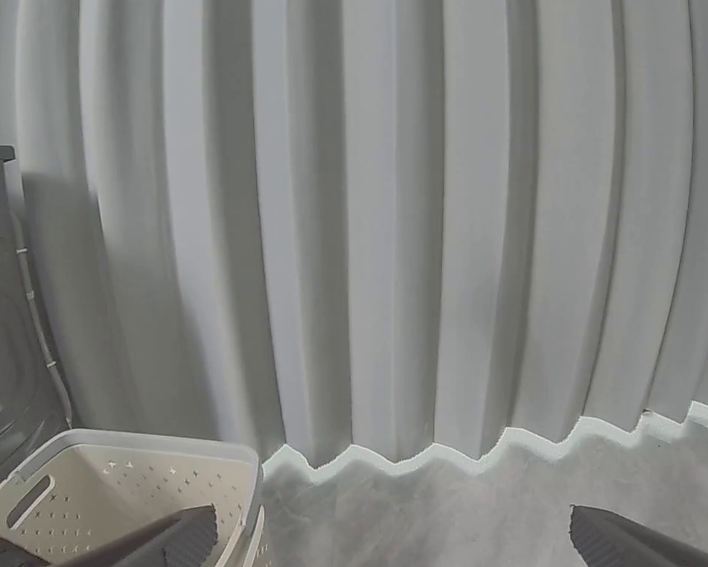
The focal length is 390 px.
Compute the norm of the vector from the curtain at pixel <414, 115> to point <179, 460>. Give it in mm. No need to be exact.
Roughly 728mm.
Which of point <376, 72> and point <162, 249> is the camera farther from?
Point <162, 249>.
Any idea how far point <493, 317> is from point <454, 296> (mm)? No need to be exact.
Roughly 99mm.
Can you tell if the curtain at pixel <414, 115> is more than 370mm away from the camera? Yes or no?
Yes.
the depth at point <179, 460> (mm)? No need to be exact.
Roughly 521mm.
I want to know how far point <131, 185> is from point <162, 249>. Give it in mm. No need to be exact.
Roughly 158mm.
Estimate depth: point <131, 185>. Give it in mm. No need to be exact.
Roughly 776mm.
